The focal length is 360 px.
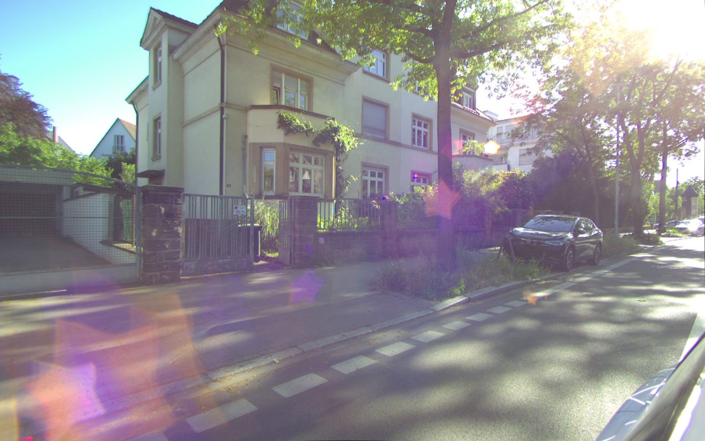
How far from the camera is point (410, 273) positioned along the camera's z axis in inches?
313

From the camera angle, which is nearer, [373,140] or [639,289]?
[639,289]

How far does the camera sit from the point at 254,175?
12.5 m

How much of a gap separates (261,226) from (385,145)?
34.0 ft

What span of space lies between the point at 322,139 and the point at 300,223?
19.4 ft

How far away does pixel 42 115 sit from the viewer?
37.8 m

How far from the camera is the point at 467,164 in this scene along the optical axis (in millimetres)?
23062

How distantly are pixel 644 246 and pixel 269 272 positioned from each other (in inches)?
797

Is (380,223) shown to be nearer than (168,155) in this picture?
Yes

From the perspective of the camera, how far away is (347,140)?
15676 millimetres

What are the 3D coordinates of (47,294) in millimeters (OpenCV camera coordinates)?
(-4898, 1225, 5938)

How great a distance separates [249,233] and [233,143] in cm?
439

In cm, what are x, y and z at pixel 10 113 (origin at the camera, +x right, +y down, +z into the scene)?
(-3359, -983, 3629)

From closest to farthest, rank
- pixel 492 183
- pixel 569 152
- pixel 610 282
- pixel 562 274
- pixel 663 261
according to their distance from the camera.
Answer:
pixel 610 282 → pixel 562 274 → pixel 663 261 → pixel 492 183 → pixel 569 152

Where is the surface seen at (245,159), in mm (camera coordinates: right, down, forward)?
(-3824, -2033, 13612)

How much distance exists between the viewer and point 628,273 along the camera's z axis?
9952 mm

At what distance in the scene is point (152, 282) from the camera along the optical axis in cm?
688

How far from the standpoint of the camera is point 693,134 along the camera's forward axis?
96.4 feet

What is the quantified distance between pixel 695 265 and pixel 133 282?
1604cm

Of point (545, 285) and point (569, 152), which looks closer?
point (545, 285)

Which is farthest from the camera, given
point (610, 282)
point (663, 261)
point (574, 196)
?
point (574, 196)

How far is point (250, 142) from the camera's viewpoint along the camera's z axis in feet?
44.0

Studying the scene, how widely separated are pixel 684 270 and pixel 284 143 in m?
13.1
